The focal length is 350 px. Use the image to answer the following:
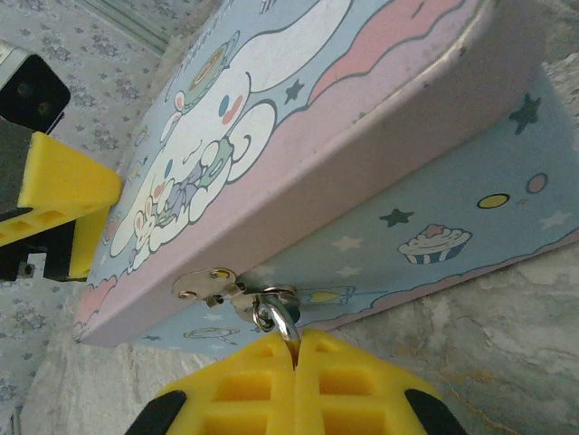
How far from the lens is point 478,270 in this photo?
3.97 inches

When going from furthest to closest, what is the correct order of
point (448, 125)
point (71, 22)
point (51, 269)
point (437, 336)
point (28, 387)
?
point (71, 22)
point (28, 387)
point (51, 269)
point (437, 336)
point (448, 125)

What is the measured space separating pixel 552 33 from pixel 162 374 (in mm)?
272

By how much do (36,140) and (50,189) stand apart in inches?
0.88

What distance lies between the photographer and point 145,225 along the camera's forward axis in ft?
0.389

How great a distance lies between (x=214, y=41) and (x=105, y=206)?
0.088 meters

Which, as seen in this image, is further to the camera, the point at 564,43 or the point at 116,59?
the point at 116,59

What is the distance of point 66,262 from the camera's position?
217 millimetres

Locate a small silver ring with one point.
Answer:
(263, 319)

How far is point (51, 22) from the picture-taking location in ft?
2.080

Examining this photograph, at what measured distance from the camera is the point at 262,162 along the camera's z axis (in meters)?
0.072

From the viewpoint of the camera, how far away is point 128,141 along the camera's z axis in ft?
2.347

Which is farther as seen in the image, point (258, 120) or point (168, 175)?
point (168, 175)

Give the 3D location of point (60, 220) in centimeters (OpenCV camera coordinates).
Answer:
(-10.4, 0.1, 15.8)

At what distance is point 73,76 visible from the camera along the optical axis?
2.145 ft

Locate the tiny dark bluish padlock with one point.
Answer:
(290, 314)

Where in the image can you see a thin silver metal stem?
[289, 340]

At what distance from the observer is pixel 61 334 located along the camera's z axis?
0.509m

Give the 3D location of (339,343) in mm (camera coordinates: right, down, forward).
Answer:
(12, 29, 83)
